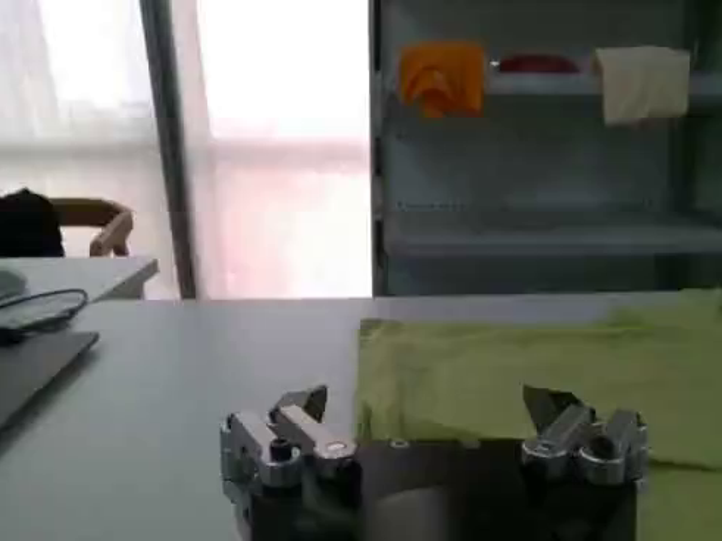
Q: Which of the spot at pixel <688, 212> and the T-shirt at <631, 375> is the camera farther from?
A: spot at pixel <688, 212>
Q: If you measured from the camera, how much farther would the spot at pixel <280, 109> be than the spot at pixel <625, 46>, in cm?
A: 26.4
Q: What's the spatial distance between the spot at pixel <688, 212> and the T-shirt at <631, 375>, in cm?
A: 126.9
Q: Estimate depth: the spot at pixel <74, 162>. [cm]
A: 174.7
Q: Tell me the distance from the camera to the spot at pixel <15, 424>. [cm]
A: 36.6
